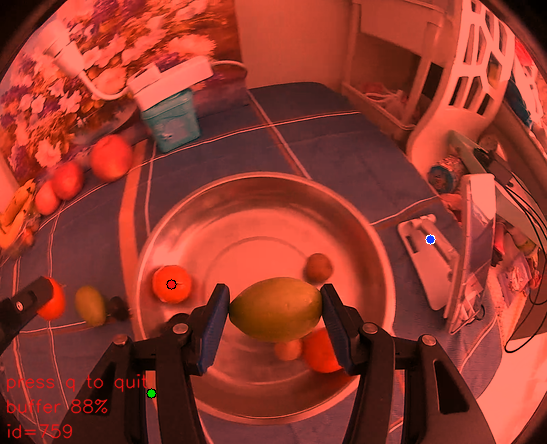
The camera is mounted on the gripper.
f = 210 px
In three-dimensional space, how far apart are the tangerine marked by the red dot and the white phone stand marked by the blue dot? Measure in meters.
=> ~0.273 m
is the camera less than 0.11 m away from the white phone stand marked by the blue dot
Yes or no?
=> no
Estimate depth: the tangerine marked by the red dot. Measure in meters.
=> Approximately 0.168 m.
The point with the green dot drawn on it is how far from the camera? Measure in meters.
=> About 0.139 m.
